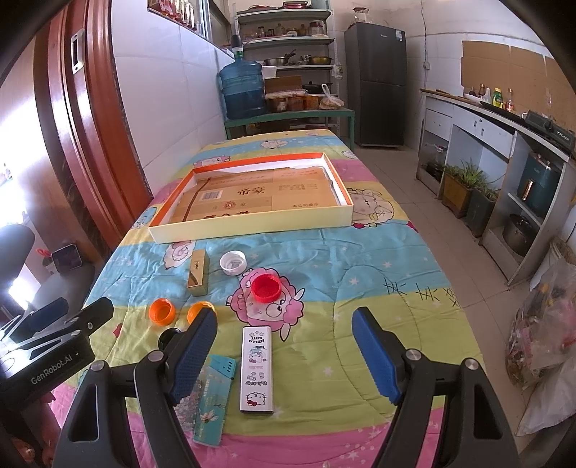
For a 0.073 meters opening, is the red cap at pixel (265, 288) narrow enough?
yes
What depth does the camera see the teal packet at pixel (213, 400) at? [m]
0.139
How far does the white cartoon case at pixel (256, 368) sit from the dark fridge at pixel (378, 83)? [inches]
98.9
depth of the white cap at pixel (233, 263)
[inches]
10.2
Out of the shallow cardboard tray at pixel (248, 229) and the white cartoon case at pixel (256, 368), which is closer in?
white cartoon case
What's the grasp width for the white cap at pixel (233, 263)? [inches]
1.2
